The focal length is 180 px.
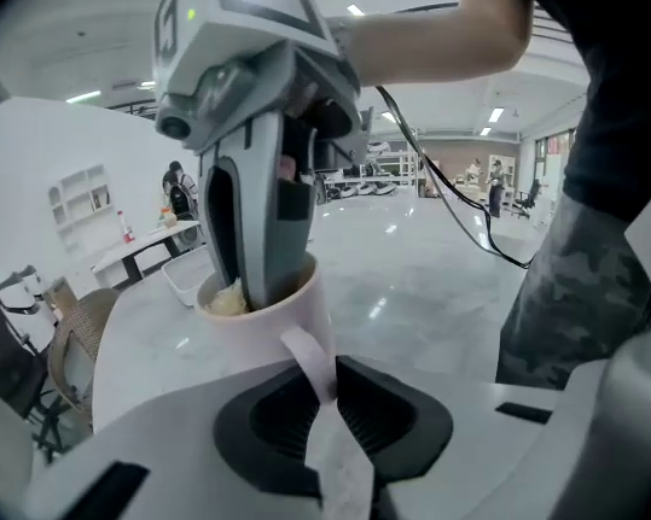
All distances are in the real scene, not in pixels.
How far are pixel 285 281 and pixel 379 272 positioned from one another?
0.189m

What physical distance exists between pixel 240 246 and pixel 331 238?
1.083 feet

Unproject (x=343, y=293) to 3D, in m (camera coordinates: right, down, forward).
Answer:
(0.023, 0.043, 0.228)

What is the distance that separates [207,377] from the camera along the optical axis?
0.428ft

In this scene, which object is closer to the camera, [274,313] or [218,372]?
[274,313]

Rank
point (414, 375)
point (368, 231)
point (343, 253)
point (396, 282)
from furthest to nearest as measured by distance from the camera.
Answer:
point (368, 231), point (343, 253), point (396, 282), point (414, 375)

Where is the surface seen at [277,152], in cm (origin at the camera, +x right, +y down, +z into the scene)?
(-2.2, -4.9, 7.6)

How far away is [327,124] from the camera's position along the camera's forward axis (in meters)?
0.102

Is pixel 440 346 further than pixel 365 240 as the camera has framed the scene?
No

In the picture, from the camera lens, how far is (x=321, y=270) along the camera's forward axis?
289 mm

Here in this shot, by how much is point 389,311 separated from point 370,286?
0.172 ft

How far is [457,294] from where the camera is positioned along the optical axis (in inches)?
7.63

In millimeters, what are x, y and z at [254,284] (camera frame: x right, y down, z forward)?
(-41, 14, 99)

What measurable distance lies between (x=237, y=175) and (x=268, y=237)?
4.0 centimetres

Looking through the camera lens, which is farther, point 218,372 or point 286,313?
point 218,372

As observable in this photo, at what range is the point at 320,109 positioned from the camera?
3.56 inches

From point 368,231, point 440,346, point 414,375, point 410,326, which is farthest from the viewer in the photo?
point 368,231

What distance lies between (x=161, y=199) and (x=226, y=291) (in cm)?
339.1

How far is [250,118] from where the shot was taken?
7.7 cm

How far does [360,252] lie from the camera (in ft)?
1.083

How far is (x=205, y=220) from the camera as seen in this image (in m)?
0.116

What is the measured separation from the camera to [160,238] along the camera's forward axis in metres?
0.864

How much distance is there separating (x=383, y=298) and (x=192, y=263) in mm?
396
